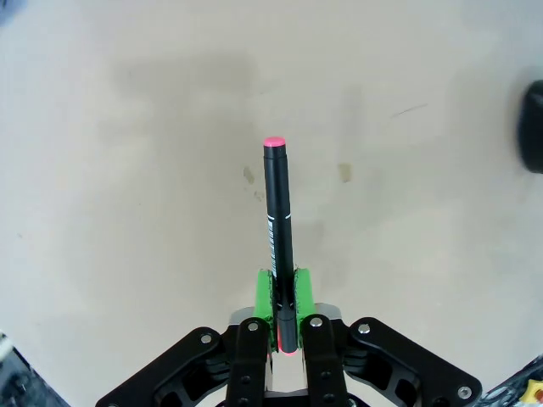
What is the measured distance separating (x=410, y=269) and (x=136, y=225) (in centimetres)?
19.9

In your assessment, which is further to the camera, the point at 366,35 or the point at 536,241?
the point at 536,241

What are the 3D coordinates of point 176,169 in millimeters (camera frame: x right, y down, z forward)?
(-57, -23, 177)

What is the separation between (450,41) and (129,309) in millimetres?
298

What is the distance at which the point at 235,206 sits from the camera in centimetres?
18.8

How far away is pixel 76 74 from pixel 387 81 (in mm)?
189

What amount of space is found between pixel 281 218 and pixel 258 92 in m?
0.078

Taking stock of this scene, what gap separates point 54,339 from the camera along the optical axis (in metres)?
0.222

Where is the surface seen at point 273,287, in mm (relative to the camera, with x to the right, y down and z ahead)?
(1, 37, 140)

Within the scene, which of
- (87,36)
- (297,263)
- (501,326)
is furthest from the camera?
(501,326)

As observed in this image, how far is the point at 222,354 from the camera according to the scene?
0.328 ft

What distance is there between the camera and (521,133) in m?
0.179

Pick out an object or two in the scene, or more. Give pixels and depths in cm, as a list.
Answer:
- dark pen [278,229]: 13.1 cm

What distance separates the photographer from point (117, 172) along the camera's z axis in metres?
0.175

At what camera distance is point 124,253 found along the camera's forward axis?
195 millimetres

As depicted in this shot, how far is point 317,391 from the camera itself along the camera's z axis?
7.5 cm

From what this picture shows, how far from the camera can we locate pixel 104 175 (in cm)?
17.4
